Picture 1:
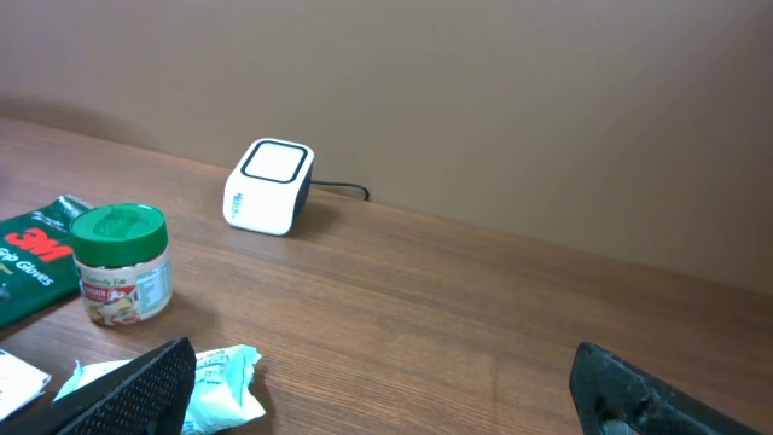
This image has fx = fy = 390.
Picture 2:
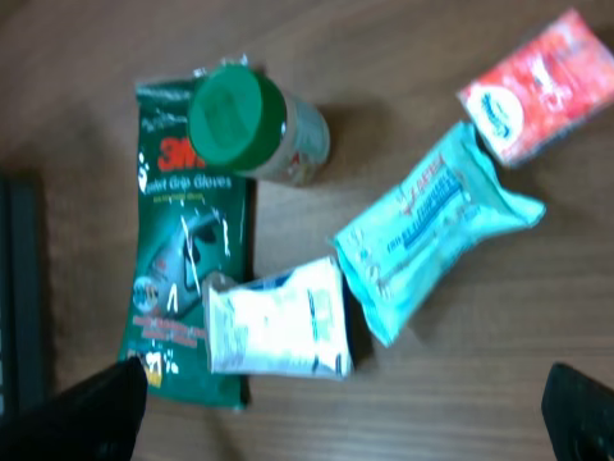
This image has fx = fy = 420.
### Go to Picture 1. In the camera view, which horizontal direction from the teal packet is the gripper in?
right

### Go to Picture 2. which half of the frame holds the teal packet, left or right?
right

